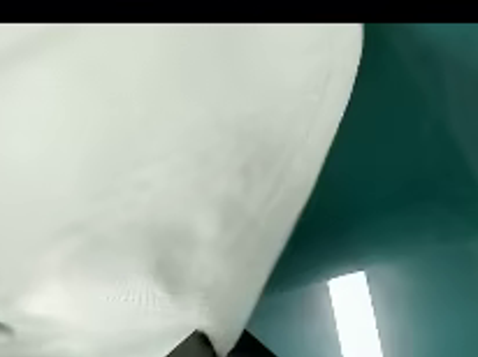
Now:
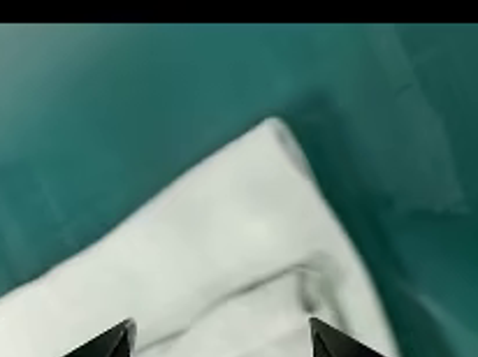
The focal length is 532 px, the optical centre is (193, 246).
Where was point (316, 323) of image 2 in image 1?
on the gripper
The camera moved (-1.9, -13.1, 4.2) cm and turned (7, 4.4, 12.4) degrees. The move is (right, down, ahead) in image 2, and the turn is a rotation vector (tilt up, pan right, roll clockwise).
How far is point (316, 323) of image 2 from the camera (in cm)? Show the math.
In image 1: it moves with the camera, so can't triangulate
Depth by eye ~ 18.8 cm
